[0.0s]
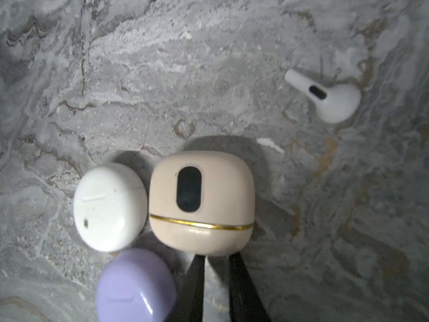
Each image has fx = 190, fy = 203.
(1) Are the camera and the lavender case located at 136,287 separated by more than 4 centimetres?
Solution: yep
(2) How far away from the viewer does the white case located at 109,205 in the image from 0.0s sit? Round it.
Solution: 11 centimetres
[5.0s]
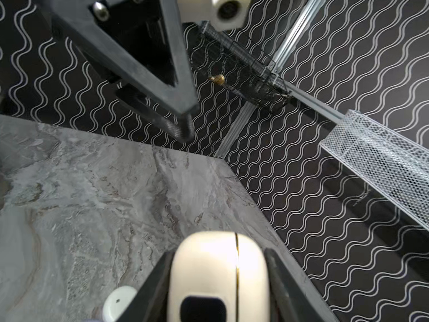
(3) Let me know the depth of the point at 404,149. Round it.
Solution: 42 centimetres
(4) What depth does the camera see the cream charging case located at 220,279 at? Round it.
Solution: 8 centimetres
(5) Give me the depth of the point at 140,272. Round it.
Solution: 33 centimetres
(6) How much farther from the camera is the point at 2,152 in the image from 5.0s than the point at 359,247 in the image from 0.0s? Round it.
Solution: 28 centimetres
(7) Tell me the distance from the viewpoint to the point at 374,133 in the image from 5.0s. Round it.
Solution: 43 centimetres
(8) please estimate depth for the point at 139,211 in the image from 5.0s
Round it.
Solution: 42 centimetres
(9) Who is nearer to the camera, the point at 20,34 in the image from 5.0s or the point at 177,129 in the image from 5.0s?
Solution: the point at 177,129 in the image from 5.0s
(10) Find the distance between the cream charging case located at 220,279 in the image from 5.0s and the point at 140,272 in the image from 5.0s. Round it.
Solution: 31 centimetres
